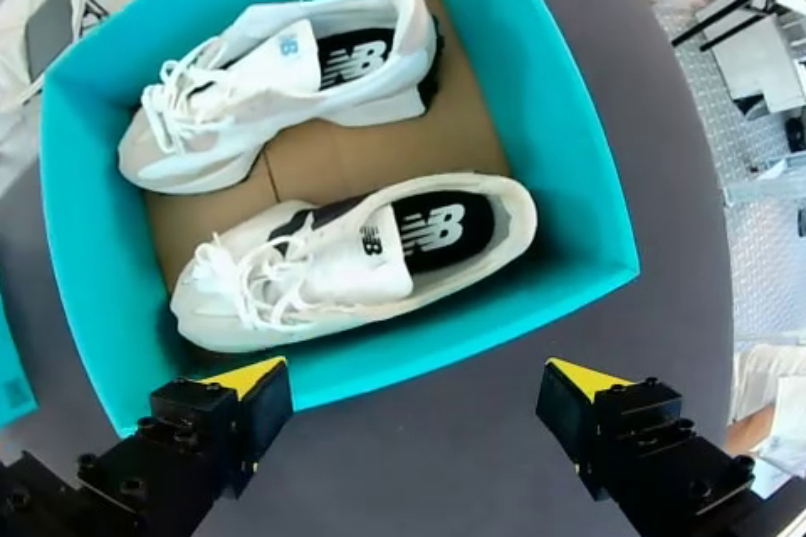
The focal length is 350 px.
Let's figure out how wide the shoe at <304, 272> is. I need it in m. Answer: About 0.077 metres, judging by the image.
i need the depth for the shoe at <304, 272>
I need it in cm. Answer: 20.8 centimetres.
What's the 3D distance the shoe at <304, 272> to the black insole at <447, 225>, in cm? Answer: My estimate is 11.1 centimetres.
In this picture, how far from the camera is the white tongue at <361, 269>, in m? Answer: It's about 0.201 metres away.
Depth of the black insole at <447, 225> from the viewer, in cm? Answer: It's 26.4 centimetres away.
